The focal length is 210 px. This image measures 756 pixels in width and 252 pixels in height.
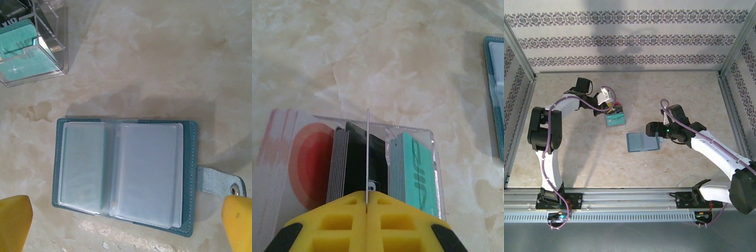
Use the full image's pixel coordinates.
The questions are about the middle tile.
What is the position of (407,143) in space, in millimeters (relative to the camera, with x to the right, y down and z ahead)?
(20, 12, 141)

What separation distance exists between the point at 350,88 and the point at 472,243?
0.577 feet

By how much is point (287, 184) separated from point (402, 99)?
14.9 cm

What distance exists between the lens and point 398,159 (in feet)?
0.44

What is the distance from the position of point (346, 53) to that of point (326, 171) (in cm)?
16.7

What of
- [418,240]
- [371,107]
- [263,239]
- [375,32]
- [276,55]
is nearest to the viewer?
[418,240]

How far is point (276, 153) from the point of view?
0.338ft

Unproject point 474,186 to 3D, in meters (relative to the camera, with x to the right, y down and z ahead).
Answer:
(0.083, 0.051, 0.180)

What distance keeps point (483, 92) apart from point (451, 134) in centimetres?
6.5

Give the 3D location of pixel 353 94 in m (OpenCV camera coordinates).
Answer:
(-0.025, -0.033, 0.217)

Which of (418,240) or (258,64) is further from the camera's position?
(258,64)

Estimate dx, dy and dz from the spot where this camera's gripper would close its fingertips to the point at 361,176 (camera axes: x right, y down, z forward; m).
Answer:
(-0.005, -0.004, 0.033)

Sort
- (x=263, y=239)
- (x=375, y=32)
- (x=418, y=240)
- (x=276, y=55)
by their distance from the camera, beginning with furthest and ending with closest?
(x=375, y=32) > (x=276, y=55) > (x=263, y=239) > (x=418, y=240)

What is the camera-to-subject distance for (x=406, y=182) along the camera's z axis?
0.13 m

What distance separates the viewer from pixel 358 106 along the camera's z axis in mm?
211

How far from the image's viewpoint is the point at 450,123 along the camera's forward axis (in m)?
0.21

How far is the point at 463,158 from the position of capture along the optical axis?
0.627ft

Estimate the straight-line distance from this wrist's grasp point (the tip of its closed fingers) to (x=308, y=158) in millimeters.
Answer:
42

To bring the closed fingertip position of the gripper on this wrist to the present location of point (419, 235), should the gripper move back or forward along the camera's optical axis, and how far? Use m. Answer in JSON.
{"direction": "back", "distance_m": 0.034}

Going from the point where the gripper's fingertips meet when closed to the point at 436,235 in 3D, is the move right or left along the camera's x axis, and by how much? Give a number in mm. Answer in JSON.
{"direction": "right", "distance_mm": 22}

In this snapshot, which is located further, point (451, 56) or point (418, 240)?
point (451, 56)

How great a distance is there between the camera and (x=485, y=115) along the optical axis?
213 mm

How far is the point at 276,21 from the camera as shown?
0.864 feet

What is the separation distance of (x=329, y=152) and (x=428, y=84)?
14.5 cm

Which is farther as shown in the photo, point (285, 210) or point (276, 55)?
point (276, 55)

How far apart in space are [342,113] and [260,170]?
0.11 m

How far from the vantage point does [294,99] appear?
0.21 meters
